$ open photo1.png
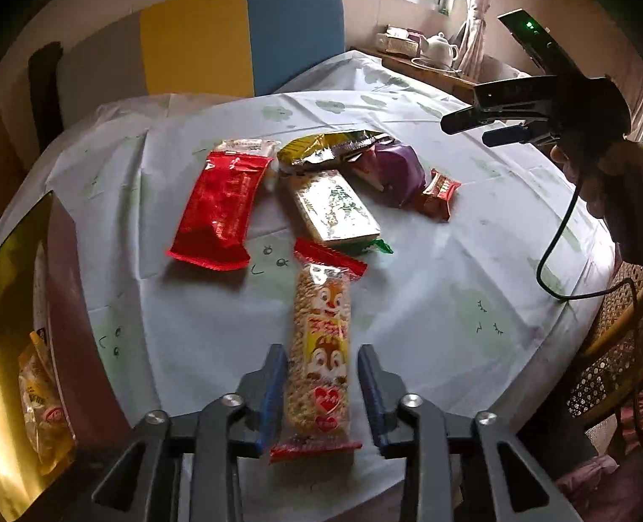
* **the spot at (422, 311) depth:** 164 millimetres
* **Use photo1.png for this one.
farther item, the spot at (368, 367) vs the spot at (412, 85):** the spot at (412, 85)
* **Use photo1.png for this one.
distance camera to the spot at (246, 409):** 70 millimetres
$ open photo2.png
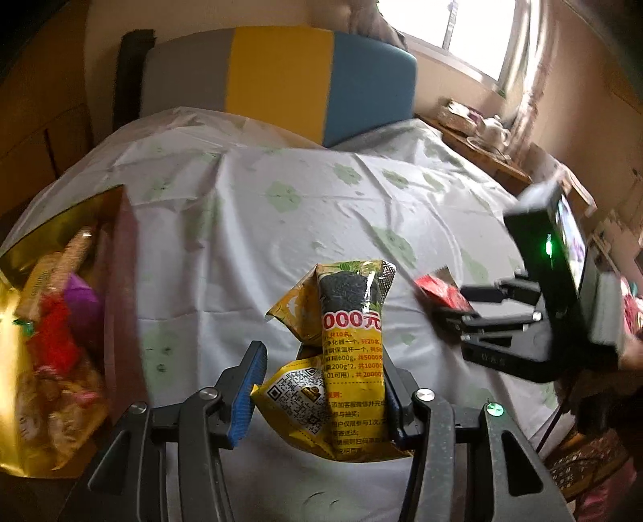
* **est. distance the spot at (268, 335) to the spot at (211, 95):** 955 millimetres
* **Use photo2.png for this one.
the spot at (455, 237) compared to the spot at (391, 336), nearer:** the spot at (391, 336)
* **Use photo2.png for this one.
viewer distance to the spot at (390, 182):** 388 millimetres
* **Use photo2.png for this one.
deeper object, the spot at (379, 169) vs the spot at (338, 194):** the spot at (379, 169)
